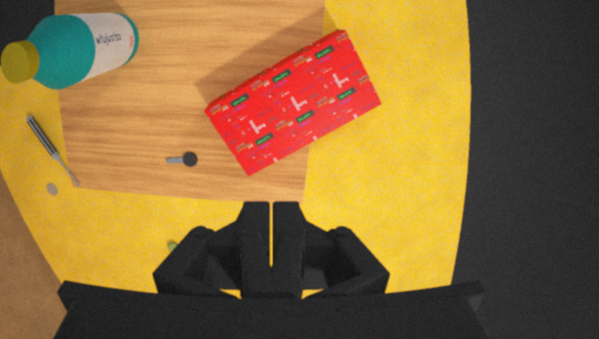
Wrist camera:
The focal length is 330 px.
Depth-wise, of the bottle at <71, 49> and the screwdriver at <46, 143>, the nearer is the bottle.
From where the picture was taken, the box at <293, 102> is about 33.8 centimetres away.
Looking through the camera, the key at <184, 159> is about 39.2 centimetres away.
Depth comparison of point <523, 273> and the coin at <52, 189>: the farther is point <523, 273>.
The distance from the camera to point <420, 37> is 35.7 centimetres.
